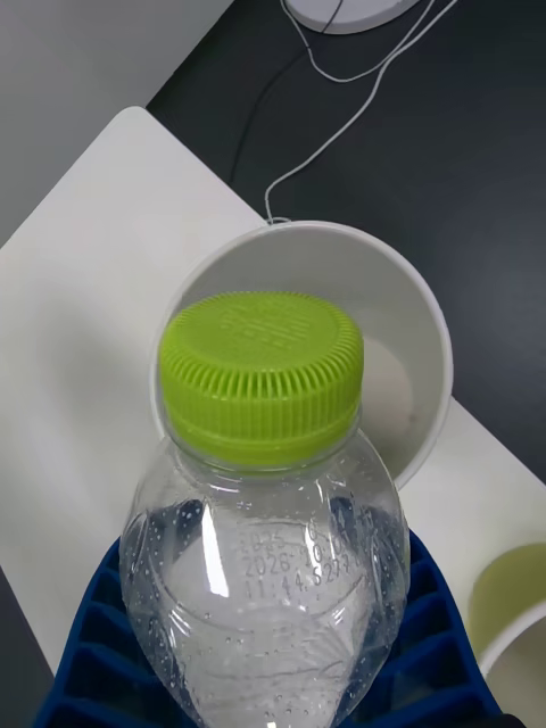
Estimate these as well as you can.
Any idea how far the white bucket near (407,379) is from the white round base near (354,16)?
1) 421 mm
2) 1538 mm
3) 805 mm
2) 1538 mm
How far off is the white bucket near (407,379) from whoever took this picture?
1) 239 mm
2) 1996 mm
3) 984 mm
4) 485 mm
4) 485 mm
